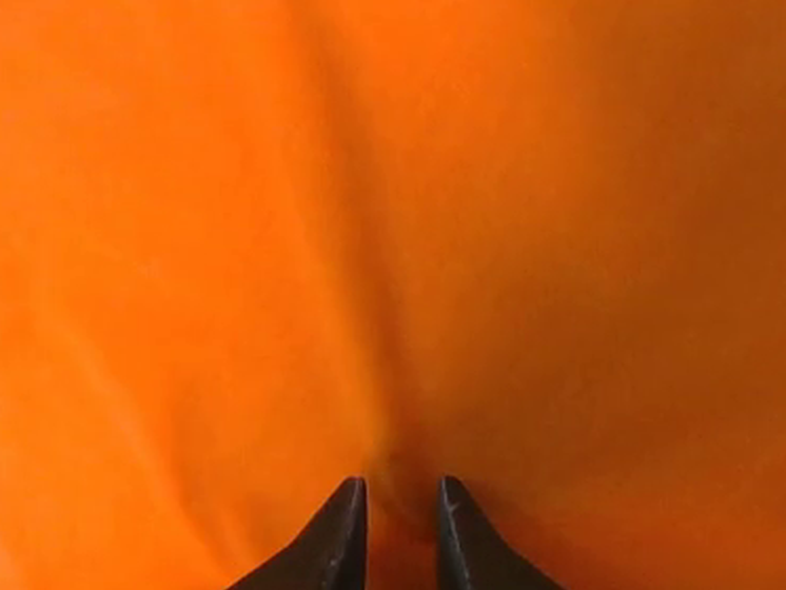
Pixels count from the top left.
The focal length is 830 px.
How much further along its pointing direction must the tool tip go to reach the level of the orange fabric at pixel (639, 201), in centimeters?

1.4

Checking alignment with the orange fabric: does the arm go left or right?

right

